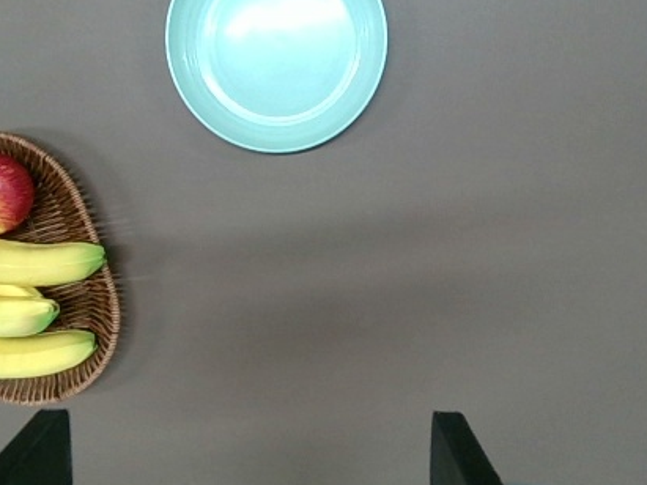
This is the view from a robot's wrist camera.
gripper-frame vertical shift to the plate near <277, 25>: 7 in up.
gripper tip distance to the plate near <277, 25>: 17 in.
